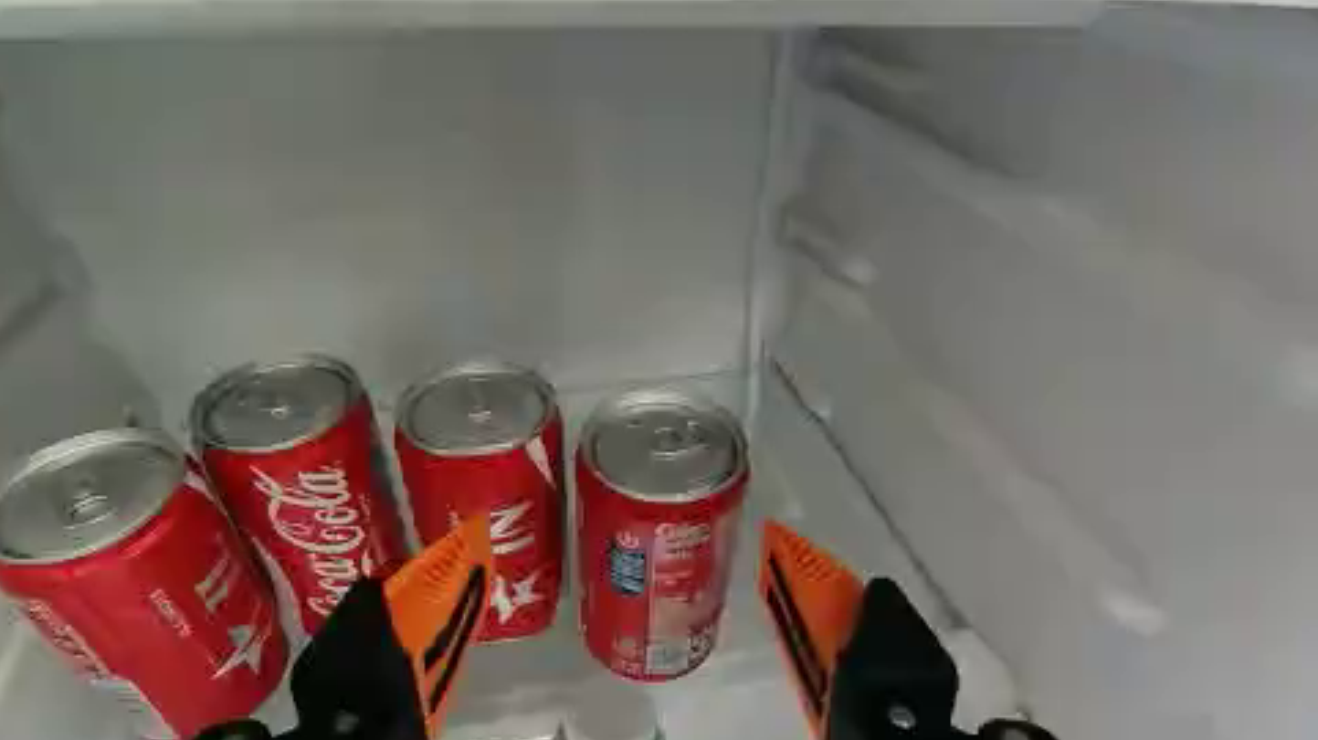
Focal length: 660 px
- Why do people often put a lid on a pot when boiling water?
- A lid traps heat, so the water boils faster.
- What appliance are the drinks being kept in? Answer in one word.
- Fridge
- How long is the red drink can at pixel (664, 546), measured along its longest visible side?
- 10.7 cm
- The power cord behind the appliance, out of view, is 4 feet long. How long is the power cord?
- 4 feet
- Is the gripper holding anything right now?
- No, its jaws are open and not holding anything.
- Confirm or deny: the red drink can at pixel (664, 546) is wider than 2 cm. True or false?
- true
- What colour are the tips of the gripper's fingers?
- The fingertips are orange with some black.
